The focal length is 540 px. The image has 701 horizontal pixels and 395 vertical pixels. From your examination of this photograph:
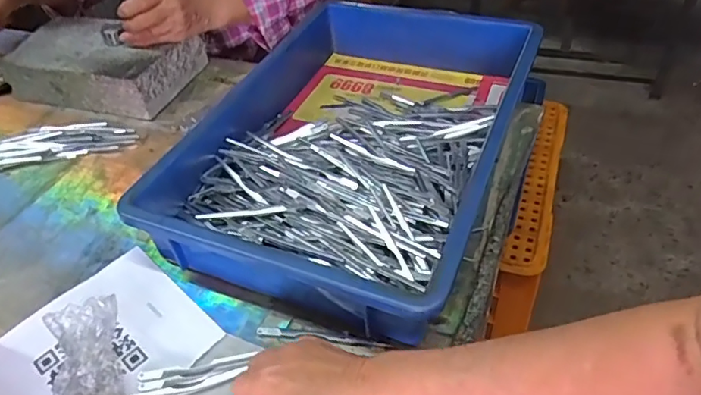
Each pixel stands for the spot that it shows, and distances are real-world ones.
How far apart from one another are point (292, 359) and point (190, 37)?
50.9cm

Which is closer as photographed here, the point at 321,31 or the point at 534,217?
the point at 321,31

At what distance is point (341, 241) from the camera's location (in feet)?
1.50

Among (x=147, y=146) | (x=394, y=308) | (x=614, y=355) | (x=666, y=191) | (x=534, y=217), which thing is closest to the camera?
(x=614, y=355)

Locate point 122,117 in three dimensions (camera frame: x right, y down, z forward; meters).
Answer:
(-0.293, -0.103, 0.681)

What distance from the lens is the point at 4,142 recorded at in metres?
0.63

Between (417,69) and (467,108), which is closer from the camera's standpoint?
(467,108)

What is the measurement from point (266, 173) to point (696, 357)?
37.5 cm

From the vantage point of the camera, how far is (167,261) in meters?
0.50

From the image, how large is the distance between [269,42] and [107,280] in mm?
438

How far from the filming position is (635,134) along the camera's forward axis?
54.35 inches

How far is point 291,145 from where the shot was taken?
0.57m

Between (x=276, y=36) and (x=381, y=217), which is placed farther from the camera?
(x=276, y=36)

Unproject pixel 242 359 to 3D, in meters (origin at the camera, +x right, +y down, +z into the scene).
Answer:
(-0.085, 0.128, 0.423)

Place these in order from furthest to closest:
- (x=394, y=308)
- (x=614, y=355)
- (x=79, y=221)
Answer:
(x=79, y=221) > (x=394, y=308) > (x=614, y=355)

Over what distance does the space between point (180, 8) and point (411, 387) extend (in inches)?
21.20

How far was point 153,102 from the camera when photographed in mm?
668

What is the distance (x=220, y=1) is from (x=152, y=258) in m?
0.38

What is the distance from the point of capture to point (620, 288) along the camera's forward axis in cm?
108.6

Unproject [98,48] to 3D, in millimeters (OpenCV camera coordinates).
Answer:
(-328, -193, 685)

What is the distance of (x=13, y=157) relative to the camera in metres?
0.62

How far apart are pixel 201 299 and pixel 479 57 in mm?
458

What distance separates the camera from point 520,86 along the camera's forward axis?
515 mm
